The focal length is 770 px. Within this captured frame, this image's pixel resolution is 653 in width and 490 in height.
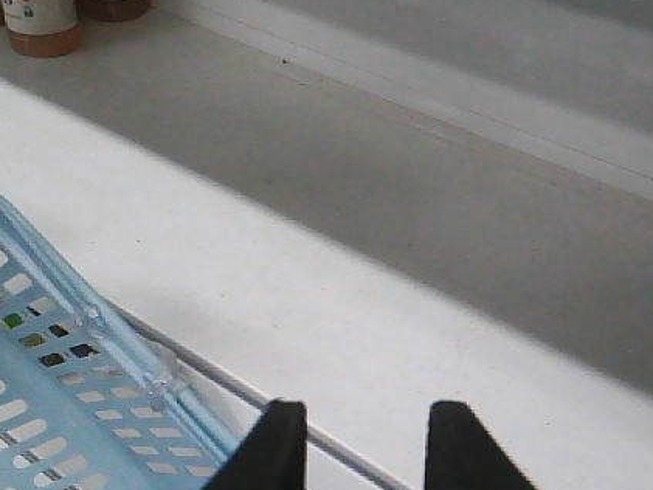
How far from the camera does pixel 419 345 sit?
465 millimetres

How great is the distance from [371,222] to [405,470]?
0.220 m

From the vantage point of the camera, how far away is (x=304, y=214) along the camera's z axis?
57.0 cm

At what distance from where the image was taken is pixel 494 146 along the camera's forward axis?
25.89 inches

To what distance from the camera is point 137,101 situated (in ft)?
2.257

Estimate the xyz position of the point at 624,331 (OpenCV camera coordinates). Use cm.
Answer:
(19.2, 5.6, 48.4)

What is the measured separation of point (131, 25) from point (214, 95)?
6.65 inches

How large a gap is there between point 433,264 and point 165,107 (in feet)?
0.972

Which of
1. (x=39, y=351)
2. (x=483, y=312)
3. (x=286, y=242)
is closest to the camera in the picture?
(x=39, y=351)

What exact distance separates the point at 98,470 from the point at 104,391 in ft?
0.168

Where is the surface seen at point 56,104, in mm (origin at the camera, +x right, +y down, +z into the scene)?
(-229, -119, 675)

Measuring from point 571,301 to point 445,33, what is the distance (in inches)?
10.25

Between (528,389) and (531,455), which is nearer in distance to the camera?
(531,455)

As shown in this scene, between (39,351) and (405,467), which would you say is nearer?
(405,467)

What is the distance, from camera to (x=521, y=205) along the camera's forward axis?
23.35 inches

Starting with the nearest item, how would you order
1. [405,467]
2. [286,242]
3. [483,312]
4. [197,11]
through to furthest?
[405,467]
[483,312]
[286,242]
[197,11]

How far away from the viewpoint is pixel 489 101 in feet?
2.105

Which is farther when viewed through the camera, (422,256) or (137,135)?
(137,135)

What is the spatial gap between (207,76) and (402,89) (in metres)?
0.186

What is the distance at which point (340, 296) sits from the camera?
49.8 centimetres

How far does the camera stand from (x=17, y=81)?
702 millimetres

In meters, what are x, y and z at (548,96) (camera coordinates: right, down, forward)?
(0.177, -0.118, 0.606)

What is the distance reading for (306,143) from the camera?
0.651 meters
